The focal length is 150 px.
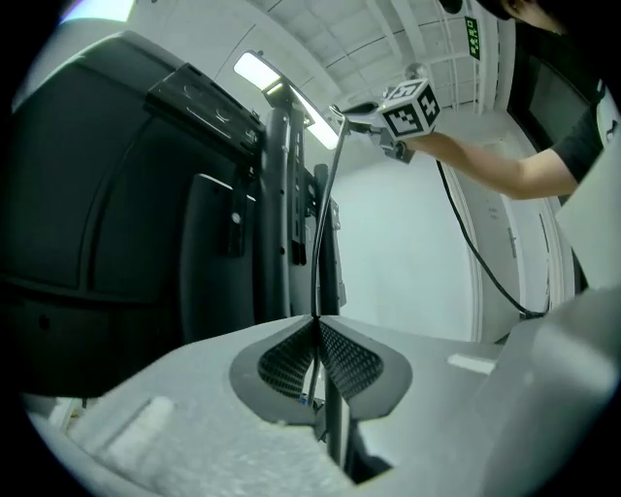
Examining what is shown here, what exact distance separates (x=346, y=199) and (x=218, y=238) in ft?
5.365

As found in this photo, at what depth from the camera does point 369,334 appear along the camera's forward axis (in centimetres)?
7.5

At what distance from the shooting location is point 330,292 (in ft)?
1.142

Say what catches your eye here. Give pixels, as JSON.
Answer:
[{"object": "thin dark cable", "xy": [322, 224]}]

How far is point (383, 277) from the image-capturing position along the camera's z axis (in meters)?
1.278

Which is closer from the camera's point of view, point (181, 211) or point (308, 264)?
point (181, 211)

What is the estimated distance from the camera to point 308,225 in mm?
398

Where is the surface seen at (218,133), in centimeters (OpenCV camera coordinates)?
(-14.1, -17.0, 16.7)

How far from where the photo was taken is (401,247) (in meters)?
1.211

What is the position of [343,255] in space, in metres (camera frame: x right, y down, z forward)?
(0.337, 0.112, 1.587)

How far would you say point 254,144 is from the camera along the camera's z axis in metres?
0.229

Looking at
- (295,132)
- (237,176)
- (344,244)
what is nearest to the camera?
(237,176)

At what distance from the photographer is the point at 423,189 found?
1.120 meters

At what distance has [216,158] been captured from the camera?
199 mm

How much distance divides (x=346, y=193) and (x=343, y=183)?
149mm

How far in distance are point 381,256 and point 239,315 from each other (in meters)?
1.357

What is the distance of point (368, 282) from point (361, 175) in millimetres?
1205

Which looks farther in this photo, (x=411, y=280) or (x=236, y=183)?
(x=411, y=280)
